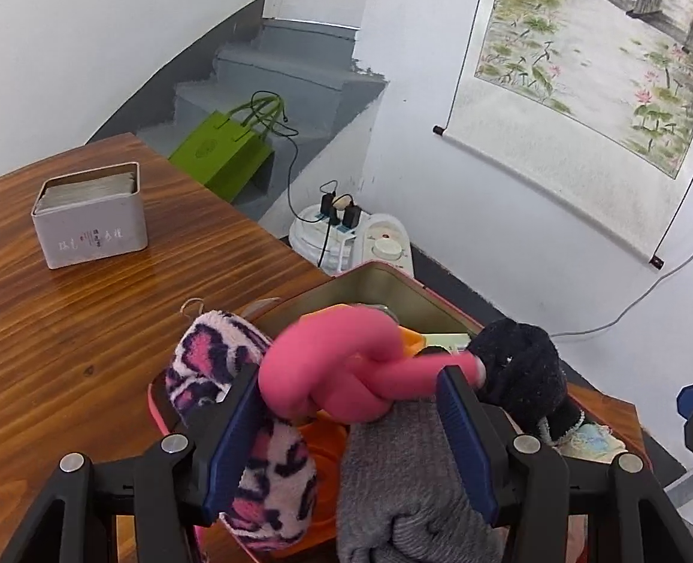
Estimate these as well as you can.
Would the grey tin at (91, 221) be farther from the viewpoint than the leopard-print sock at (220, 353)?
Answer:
yep
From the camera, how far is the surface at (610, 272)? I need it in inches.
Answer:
about 33in
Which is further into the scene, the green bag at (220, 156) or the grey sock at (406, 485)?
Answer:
the green bag
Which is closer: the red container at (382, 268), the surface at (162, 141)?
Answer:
the red container at (382, 268)
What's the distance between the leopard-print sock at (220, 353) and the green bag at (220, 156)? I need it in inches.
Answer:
about 39in
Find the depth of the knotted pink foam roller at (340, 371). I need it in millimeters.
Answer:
about 109mm
